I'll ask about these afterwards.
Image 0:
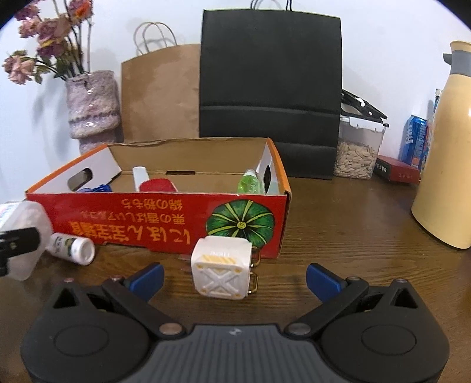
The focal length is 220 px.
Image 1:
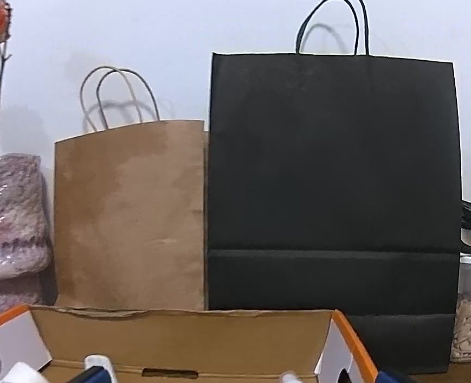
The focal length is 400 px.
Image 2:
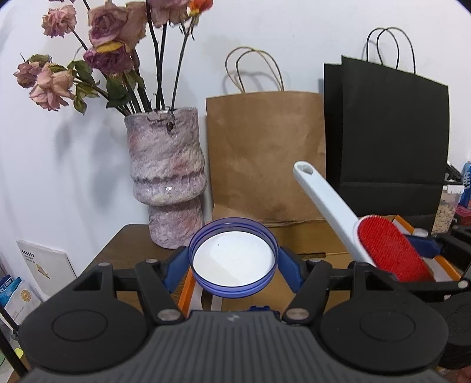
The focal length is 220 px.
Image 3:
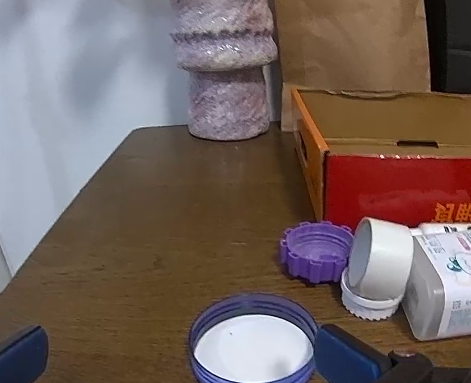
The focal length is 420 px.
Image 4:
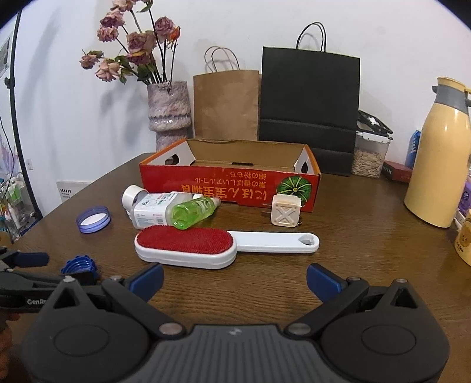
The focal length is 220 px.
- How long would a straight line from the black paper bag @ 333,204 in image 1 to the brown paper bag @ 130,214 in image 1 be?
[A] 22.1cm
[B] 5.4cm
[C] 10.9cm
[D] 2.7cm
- [A]
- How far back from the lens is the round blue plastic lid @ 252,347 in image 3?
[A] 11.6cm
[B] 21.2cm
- [B]
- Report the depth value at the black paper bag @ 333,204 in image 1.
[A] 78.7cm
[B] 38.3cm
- [B]
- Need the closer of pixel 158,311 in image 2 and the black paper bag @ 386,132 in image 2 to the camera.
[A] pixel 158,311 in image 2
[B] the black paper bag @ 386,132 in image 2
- [A]
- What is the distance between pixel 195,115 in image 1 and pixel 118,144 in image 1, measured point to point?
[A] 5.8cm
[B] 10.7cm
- [B]
